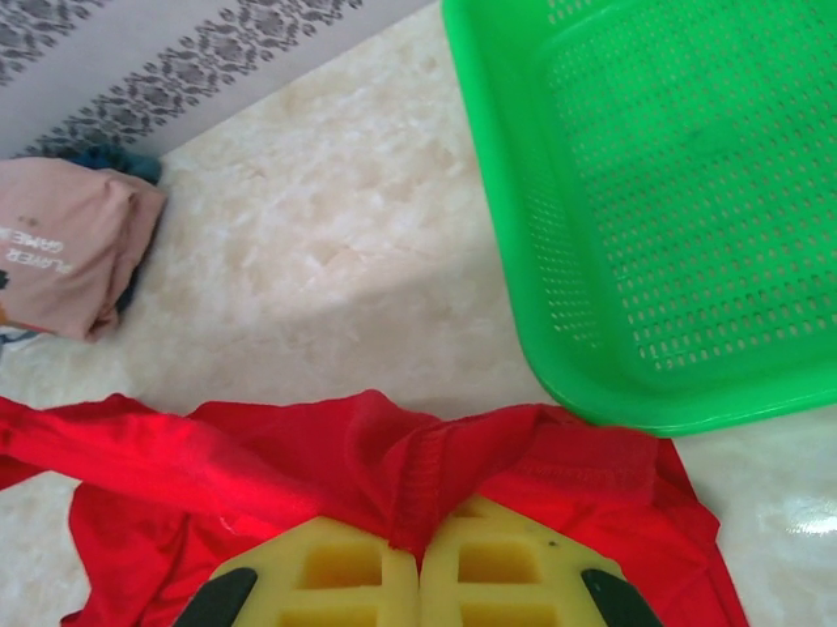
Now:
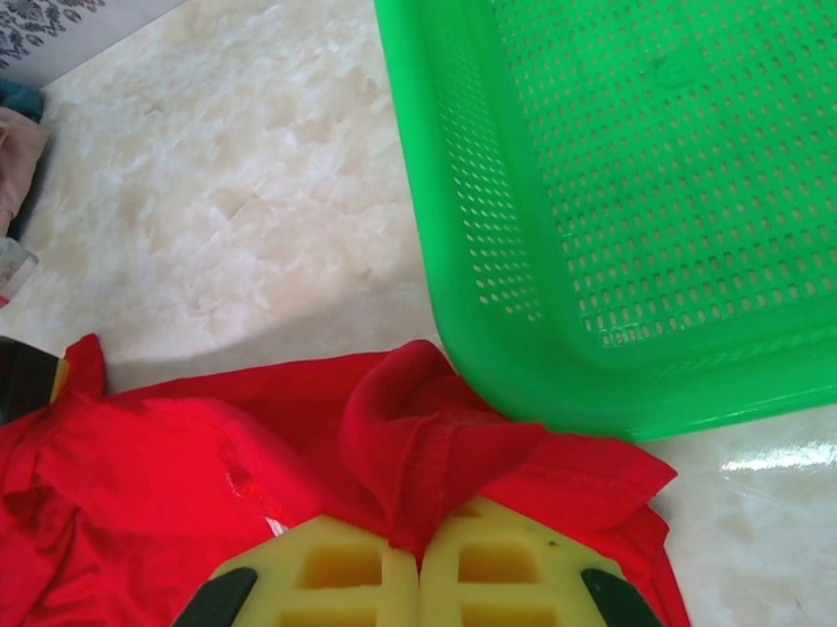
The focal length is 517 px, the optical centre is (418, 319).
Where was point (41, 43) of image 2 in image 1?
[164, 123]
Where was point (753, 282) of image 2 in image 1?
[786, 315]
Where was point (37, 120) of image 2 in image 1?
[154, 184]
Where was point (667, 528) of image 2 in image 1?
[718, 523]
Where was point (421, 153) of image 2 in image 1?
[505, 214]
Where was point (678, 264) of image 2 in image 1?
[719, 301]
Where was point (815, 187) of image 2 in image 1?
[836, 235]
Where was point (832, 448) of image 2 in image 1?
out of view
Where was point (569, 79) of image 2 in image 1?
[619, 148]
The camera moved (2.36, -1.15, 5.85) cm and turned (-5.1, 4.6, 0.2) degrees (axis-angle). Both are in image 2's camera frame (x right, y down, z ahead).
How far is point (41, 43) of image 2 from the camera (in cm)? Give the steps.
Match in image 1: (164, 123)
Lens distortion: small
Without the rotation = (164, 123) rotated by (5.1, -4.6, -0.2) degrees = (98, 59)
Shift in x = 98 − 41 = 57 px
Pixels from centre = 98 − 418 = -320 px
Depth = (focal length × move right − pixels from centre × move ahead) / shift = (517 × 2.36 − (-320) × 5.85) / 57 = (1220.12 − (-1872)) / 57 = 3092.12 / 57 = 54.2 cm
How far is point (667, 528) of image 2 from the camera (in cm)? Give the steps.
Match in image 1: (718, 523)
Lens distortion: small
Without the rotation = (718, 523) rotated by (5.1, -4.6, -0.2) degrees = (658, 464)
Shift in y = 464 − 528 = -64 px
Pixels from centre = 464 − 319 = 145 px
Depth = (focal length × move down − pixels from centre × move ahead) / shift = (517 × (-1.15) − 145 × 5.85) / (-64) = (-594.55 − 848.25) / (-64) = -1442.8 / (-64) = 22.5 cm
